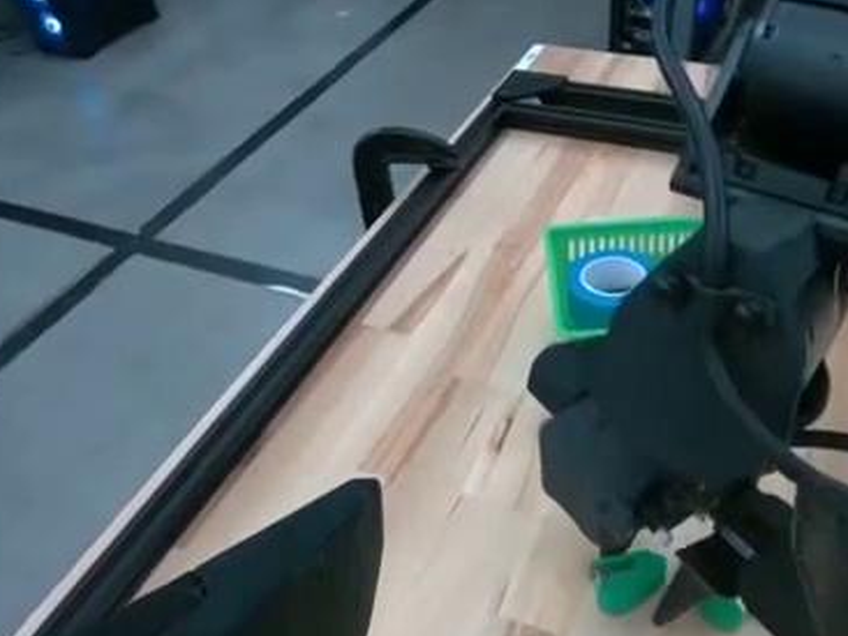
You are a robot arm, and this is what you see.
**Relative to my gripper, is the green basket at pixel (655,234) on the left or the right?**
Right

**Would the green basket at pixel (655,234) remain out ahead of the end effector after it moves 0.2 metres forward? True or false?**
True

